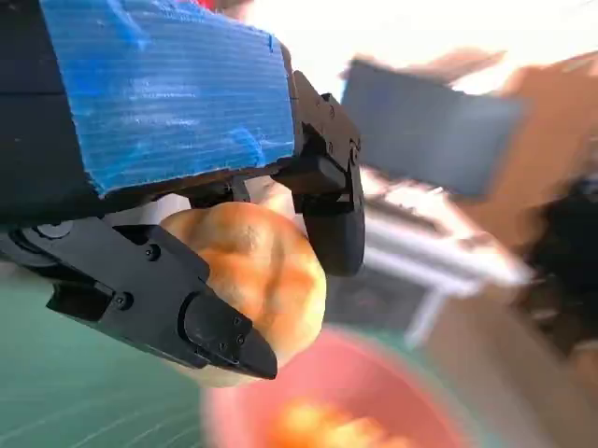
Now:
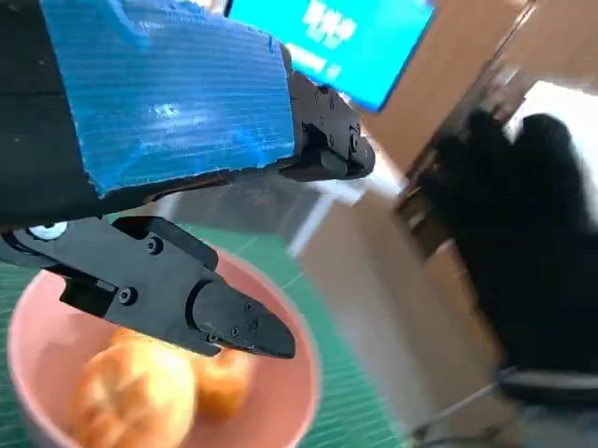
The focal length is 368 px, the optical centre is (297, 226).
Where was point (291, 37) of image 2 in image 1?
hidden
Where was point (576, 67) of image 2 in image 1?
out of view
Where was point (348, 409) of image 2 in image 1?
out of view
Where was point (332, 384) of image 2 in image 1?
out of view
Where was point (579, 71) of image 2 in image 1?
out of view
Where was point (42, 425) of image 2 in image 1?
out of view
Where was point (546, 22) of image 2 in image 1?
out of view
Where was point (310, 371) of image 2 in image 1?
out of view
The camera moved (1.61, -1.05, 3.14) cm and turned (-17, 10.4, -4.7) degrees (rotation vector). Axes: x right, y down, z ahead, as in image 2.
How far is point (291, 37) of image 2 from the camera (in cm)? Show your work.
Match in image 1: hidden, so can't triangulate
Depth by eye ≈ 104.0 cm
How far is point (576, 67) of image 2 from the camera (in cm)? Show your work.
Match in image 1: out of view, so can't triangulate
Depth by eye ≈ 238.2 cm
